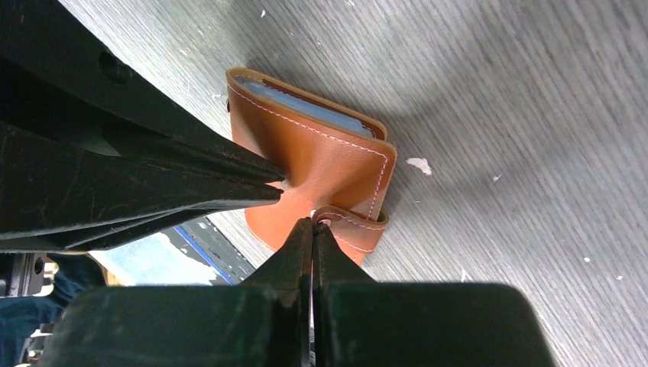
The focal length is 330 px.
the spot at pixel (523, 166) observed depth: 0.11 metres
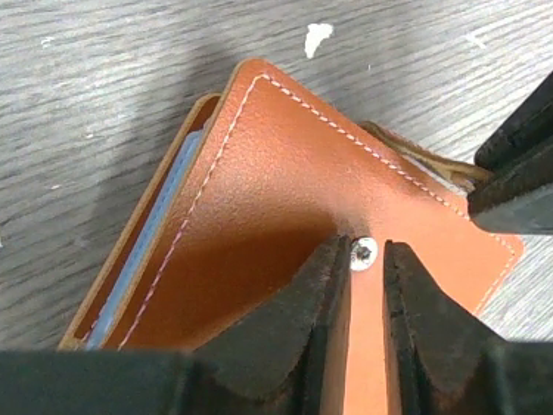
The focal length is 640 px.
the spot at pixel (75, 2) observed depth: 0.12 metres
